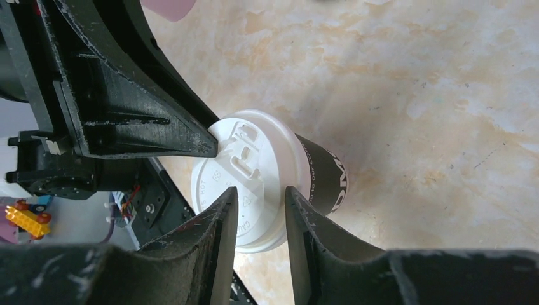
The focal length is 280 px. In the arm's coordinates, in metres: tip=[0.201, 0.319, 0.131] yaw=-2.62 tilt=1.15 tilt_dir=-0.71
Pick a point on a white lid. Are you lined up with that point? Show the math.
White lid: pixel (259, 164)
Where the gripper would land, going straight down: (266, 192)
Error right in the picture ≈ -0.004 m
Error up in the picture ≈ 0.015 m
Picture right, in the arm's axes = (cos(yaw), sin(yaw)) = (cos(-2.62), sin(-2.62)) = (-0.867, -0.498)
Picture up, in the arm's axes = (-sin(yaw), cos(yaw)) = (0.498, -0.867)
Move = error right · picture right + error up · picture up = -0.004 · (-0.867, -0.498) + 0.015 · (0.498, -0.867) = (0.011, -0.011) m
Target = tip + move = (0.201, 0.319) + (0.011, -0.011) = (0.212, 0.308) m
Length of the move = √(0.011² + (-0.011)²) = 0.016 m
Lined up (within 0.02 m)? 0.016 < 0.02, so yes
